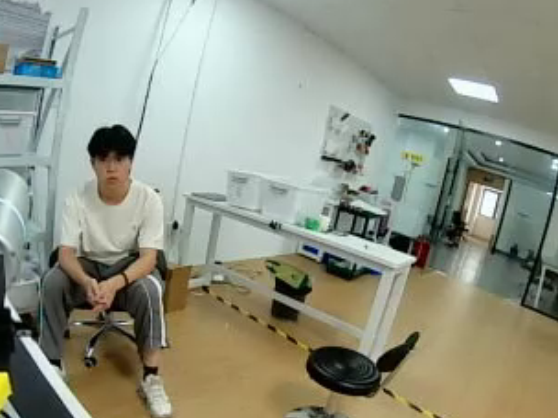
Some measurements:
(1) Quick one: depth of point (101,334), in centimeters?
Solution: 184.3cm
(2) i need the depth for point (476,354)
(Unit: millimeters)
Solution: 2794mm
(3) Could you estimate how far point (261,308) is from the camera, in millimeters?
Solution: 2933mm
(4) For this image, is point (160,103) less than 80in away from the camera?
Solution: no
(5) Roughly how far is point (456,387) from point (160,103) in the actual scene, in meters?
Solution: 3.038m
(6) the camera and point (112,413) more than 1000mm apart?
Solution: yes
